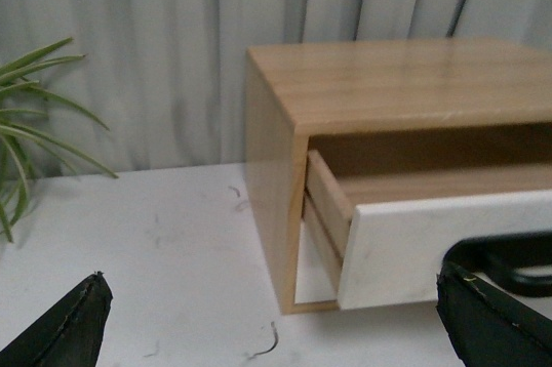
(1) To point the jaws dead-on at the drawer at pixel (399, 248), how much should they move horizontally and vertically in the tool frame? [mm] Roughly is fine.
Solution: 94 mm right, 84 mm down
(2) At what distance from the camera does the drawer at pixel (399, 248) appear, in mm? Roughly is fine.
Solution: 238 mm
